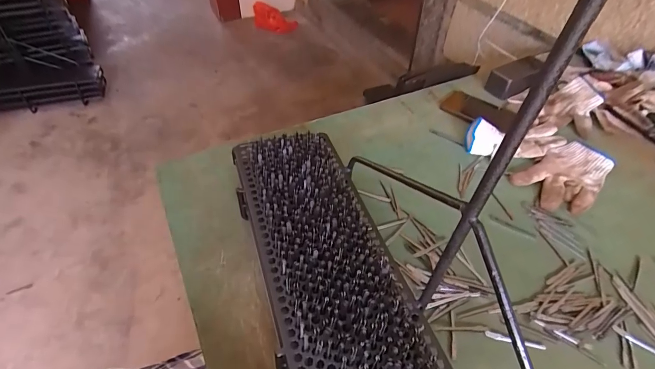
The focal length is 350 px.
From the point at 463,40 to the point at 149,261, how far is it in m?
1.38

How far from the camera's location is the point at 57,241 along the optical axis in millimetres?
1226

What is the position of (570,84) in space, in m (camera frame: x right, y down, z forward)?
(0.501, -0.206, 0.728)

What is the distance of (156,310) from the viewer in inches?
40.27

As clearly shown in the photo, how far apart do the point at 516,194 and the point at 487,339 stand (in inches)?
10.16

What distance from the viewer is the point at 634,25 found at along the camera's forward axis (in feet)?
2.74

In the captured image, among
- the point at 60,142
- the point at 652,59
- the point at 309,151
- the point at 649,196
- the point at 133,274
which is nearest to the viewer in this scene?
the point at 309,151

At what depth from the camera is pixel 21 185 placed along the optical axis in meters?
1.41

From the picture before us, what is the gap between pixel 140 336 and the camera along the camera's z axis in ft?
3.13

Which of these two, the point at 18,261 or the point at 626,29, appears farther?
the point at 18,261

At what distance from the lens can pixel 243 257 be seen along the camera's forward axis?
476mm

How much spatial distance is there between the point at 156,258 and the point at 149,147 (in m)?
0.62

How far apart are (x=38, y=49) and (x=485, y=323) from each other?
7.327 feet

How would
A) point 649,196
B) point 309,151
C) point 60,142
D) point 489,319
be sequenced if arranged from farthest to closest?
point 60,142, point 649,196, point 309,151, point 489,319

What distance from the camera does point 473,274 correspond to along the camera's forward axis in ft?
1.53

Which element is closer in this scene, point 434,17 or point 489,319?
point 489,319

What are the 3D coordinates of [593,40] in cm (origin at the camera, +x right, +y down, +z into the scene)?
(66.4, -35.8, 88.3)

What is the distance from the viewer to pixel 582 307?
0.44 metres

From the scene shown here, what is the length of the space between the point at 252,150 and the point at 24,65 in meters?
1.94

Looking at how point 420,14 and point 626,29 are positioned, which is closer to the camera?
point 626,29

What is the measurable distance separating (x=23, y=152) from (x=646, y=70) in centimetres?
220.5

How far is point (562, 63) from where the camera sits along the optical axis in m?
0.17

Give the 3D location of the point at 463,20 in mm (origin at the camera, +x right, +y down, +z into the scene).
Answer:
(497, -597, 1290)
